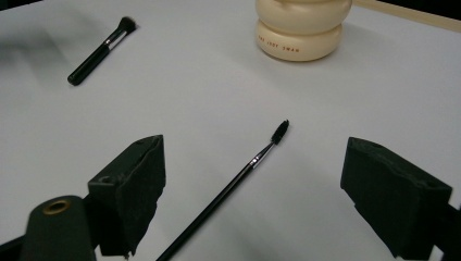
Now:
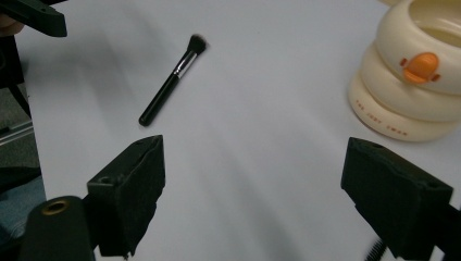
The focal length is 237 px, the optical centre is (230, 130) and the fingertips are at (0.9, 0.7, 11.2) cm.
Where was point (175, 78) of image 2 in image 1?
[106, 48]
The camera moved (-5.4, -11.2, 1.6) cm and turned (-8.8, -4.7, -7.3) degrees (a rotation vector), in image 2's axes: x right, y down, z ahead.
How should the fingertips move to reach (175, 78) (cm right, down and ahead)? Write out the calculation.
Same point in image 1: (106, 48)
Lens distortion: small
Without the rotation = (106, 48) rotated by (8.8, 4.7, 7.3) degrees = (136, -6)
Disparity in y = -6 − 78 = -84 px
Pixels from centre = -6 − 130 = -136 px
Depth = (focal length × move down − pixels from centre × move ahead) ÷ disparity = (237 × (-11.2) − (-136) × 1.6) ÷ (-84) = (-2654.4 − (-217.6)) ÷ (-84) = -2436.8 ÷ (-84) = 29.0 cm
Right of the camera = (x − centre x) × depth ÷ focal length = (175 − 230) × 29.0 ÷ 237 = -6.7 cm
Down from the camera = (y − centre y) × depth ÷ focal length = (78 − 130) × 29.0 ÷ 237 = -6.4 cm
Offset = (right, down, depth) − fingertips = (-6.7, -6.4, 29.0) − (0.9, 0.7, 11.2) = (-7.6, -7.1, 17.8) cm
Between the fingers? no
